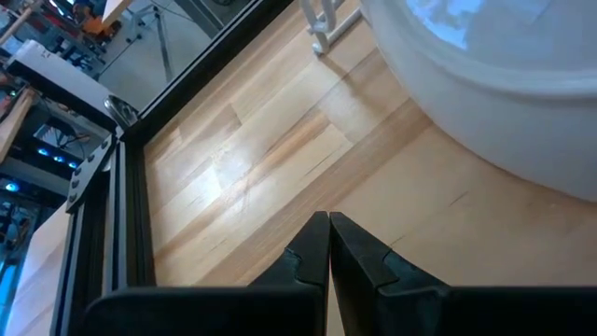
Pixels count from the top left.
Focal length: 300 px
The point at 349,214 is how far from the camera? Answer: Estimated at 0.142 metres.
the point at 212,259 further than 0.1 metres from cam Answer: yes
Straight-line distance, the point at 212,259 to the point at 121,232? Answer: About 0.079 metres apart.
Can you tell me which is farther away, the point at 149,148 or the point at 201,132? Answer: The point at 149,148 is farther.
